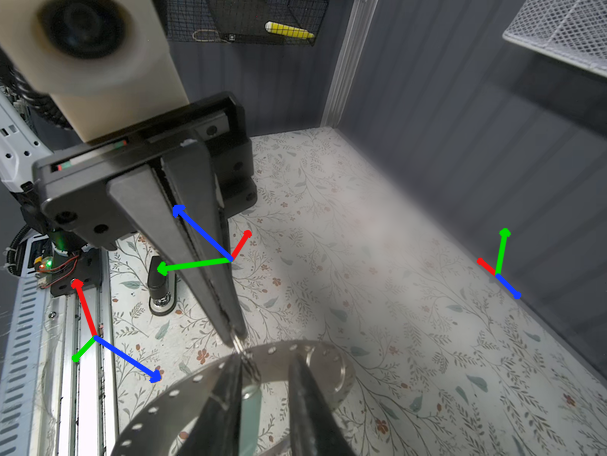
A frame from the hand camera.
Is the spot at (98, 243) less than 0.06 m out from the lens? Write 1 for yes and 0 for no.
0
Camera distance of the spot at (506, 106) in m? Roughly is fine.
0.55
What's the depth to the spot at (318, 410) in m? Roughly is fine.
0.07
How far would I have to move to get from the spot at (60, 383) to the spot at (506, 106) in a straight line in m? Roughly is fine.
0.85
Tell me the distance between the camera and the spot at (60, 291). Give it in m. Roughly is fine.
0.36
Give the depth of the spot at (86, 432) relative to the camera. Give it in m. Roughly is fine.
0.28
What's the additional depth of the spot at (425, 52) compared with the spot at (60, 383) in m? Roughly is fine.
0.34
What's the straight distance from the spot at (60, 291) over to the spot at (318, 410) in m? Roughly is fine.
0.49
